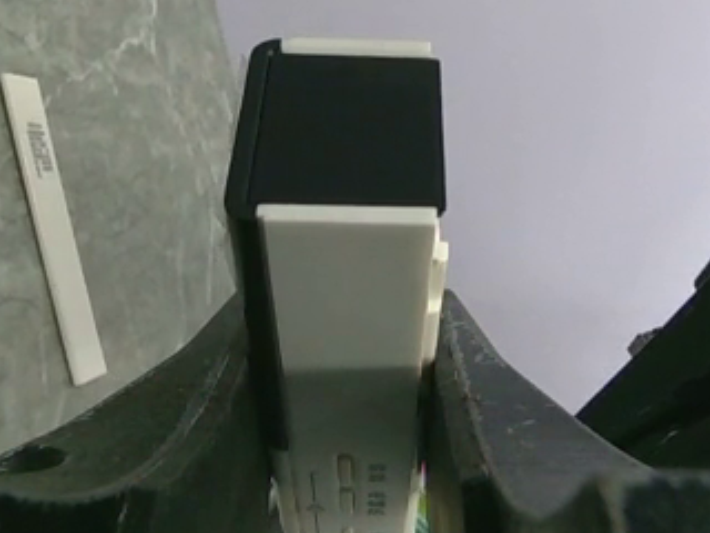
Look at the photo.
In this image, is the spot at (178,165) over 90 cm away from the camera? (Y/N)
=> N
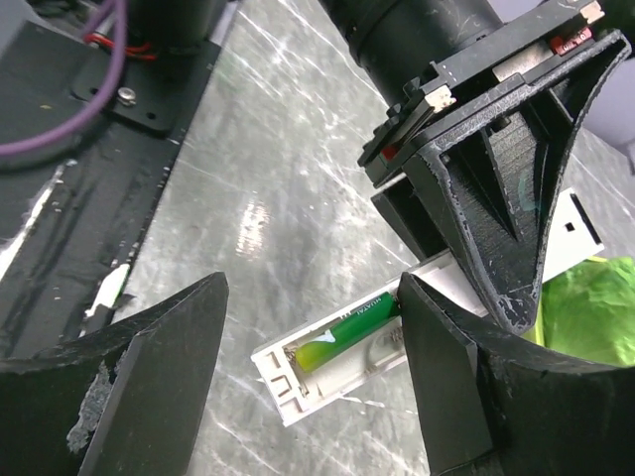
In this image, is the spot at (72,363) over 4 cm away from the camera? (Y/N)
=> Y
